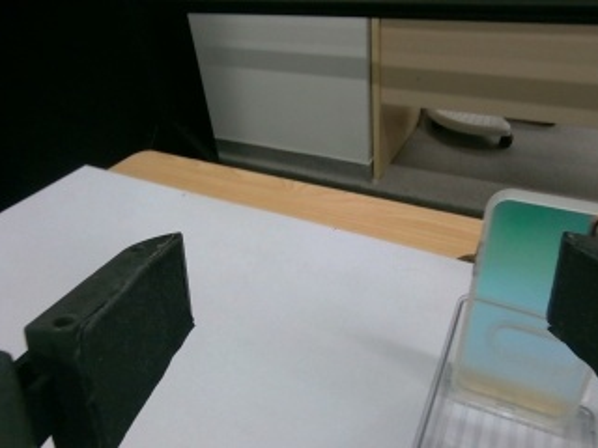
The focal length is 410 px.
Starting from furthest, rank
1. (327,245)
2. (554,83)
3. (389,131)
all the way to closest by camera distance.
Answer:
(389,131), (554,83), (327,245)

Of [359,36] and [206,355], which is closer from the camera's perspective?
[206,355]

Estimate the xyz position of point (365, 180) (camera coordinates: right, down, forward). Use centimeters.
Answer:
(27.9, -18.2, 167.2)

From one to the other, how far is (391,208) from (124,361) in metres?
0.439

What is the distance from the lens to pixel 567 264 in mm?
86

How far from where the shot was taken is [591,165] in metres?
1.572

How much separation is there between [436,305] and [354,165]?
4.496ft

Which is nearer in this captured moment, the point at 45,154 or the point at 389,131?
the point at 45,154

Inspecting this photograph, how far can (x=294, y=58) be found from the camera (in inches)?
59.25

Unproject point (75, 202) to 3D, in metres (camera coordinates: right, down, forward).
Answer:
(-0.282, -0.027, 0.539)

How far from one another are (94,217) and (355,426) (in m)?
0.398

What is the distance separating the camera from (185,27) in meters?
1.358

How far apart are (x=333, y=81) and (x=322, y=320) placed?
129.3 cm

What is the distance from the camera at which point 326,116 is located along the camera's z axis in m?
1.587

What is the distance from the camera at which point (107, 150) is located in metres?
1.543

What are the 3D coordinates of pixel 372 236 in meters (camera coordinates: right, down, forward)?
(0.082, 0.013, 0.443)

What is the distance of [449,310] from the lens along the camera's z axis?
0.328 m

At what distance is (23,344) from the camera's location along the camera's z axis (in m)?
0.360

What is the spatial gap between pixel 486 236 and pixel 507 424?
0.129m

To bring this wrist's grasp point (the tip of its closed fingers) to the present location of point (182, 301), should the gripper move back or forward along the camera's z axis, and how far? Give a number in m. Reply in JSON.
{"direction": "back", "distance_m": 0.023}

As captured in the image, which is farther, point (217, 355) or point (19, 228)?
point (19, 228)

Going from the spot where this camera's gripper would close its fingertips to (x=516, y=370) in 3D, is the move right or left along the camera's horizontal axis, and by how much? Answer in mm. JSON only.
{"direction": "right", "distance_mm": 119}

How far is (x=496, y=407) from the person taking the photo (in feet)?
0.840

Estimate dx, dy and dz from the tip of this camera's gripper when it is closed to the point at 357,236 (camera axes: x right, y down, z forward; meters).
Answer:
(0.043, 0.006, 0.306)

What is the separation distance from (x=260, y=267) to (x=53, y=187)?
1.182ft

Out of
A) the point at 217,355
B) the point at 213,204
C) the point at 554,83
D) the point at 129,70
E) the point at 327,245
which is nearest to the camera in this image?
the point at 217,355

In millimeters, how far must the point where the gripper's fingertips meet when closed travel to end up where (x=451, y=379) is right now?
211
